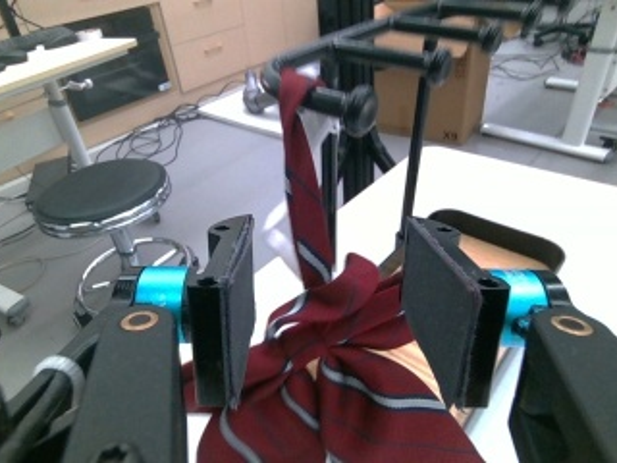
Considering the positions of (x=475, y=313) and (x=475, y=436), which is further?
(x=475, y=436)

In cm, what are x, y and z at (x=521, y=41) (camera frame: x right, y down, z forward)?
(155.0, -138.6, 310.5)

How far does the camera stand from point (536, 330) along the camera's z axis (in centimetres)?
6.5

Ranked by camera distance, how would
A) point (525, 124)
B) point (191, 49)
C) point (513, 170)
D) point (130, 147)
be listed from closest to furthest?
point (513, 170)
point (525, 124)
point (130, 147)
point (191, 49)

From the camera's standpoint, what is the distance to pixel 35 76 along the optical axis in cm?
103.3

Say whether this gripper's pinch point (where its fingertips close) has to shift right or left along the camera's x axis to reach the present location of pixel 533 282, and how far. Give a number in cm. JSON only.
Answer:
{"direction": "right", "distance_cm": 3.8}

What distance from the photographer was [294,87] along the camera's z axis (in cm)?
12.9

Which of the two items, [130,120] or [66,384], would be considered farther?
[130,120]

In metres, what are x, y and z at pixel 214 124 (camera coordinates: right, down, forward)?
(-0.539, -0.614, 2.380)

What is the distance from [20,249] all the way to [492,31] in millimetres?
1796

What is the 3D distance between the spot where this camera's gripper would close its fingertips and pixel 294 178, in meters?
0.036

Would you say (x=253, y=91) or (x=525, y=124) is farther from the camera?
(x=253, y=91)

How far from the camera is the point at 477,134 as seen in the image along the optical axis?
197.4cm

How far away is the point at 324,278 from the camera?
0.514ft

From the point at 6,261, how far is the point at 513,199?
5.531ft

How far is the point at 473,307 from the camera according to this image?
74 millimetres

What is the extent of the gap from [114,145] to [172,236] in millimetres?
1041

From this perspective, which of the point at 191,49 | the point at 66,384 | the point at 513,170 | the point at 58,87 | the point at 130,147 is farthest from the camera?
the point at 191,49

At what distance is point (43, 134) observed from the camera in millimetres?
1525

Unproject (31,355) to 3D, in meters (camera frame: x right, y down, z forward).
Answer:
(-0.768, 0.345, 1.118)

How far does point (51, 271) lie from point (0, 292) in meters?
0.176

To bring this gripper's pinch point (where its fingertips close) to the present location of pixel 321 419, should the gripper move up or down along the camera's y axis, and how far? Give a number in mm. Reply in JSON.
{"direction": "down", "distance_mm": 74}

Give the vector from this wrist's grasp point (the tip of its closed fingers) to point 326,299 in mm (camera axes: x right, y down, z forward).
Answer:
(2, 18, 43)

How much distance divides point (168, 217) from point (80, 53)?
0.650 m

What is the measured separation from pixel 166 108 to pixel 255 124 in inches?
26.25

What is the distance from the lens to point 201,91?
2676 millimetres

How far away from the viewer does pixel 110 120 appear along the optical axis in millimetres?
2277
